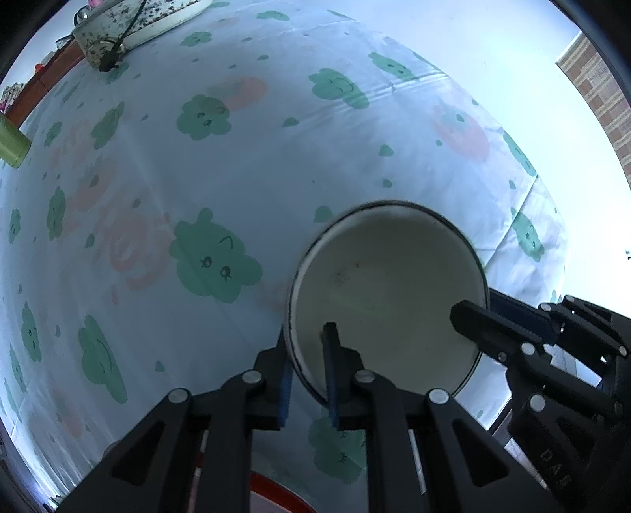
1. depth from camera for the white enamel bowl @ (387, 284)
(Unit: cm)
14.4 centimetres
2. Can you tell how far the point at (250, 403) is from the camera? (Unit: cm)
6.9 centimetres
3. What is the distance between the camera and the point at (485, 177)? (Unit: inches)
6.9 inches
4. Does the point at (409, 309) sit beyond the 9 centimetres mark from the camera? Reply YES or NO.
YES
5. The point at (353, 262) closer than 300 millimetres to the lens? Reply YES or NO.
YES
